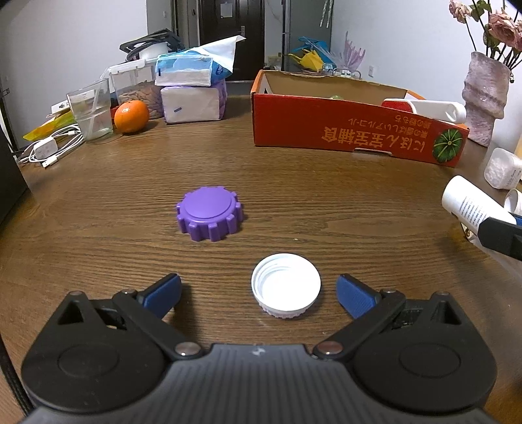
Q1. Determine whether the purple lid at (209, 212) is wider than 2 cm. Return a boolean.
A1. True

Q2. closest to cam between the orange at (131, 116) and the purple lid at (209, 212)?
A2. The purple lid.

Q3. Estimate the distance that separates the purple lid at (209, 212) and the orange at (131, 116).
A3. 291 mm.

